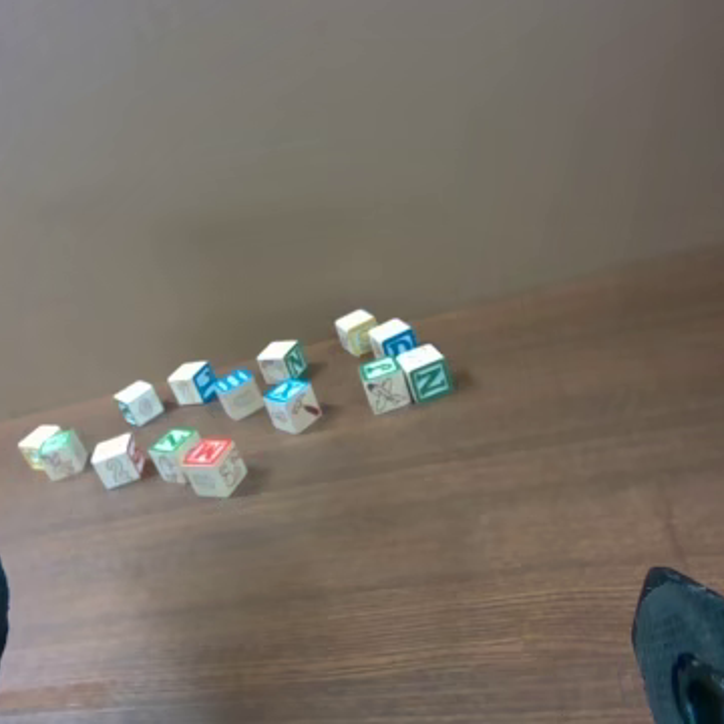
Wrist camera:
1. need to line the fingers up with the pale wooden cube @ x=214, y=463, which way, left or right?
left
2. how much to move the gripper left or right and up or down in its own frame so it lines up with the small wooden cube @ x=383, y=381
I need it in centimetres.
right by 4.3 cm, down by 14.5 cm
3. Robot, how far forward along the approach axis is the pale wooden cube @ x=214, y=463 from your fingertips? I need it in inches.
approximately 12.2 in
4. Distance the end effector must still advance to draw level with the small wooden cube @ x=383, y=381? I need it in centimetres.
approximately 36.4 cm
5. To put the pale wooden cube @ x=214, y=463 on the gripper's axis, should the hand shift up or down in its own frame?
down
